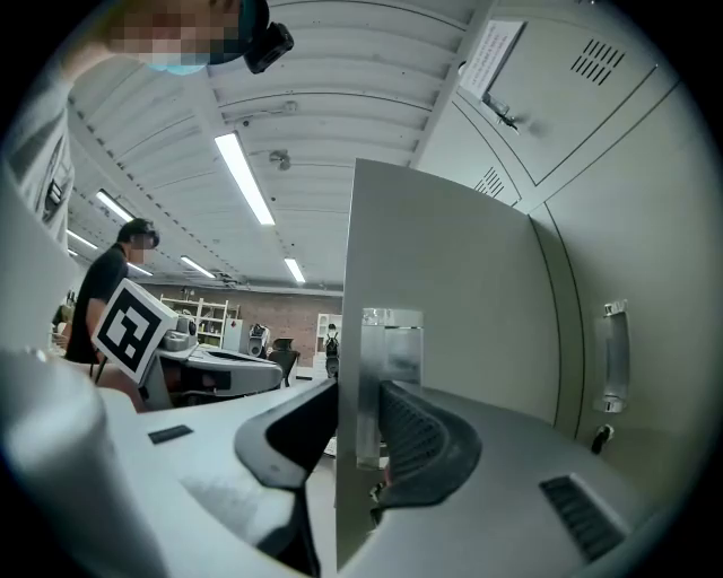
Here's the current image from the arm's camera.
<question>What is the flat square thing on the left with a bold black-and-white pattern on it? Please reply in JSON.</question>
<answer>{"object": "fiducial marker"}</answer>
<question>If I'm looking through this camera, how far away is the point at <216, 193>?</question>
<answer>It's about 1651 millimetres away.</answer>
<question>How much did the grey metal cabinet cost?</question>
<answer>The photo can't tell me what the cabinet cost.</answer>
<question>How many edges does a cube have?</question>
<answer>A cube has 12 edges.</answer>
<question>So how far away from us is the point at <219, 387> in this picture?</question>
<answer>The depth is 117 millimetres.</answer>
<question>Estimate how far from the lens the point at pixel <390, 344> is.</question>
<answer>Somewhere near 106 millimetres.</answer>
<question>Where along the depth axis is the point at <360, 416>, counting from the camera?</question>
<answer>The point at <360, 416> sits about 98 millimetres away.</answer>
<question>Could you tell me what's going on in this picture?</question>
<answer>A wide fisheye view shows a gripper with dark fingers at the edge of an open grey cabinet door, in a workshop-like room with people, shelves and long ceiling lights.</answer>
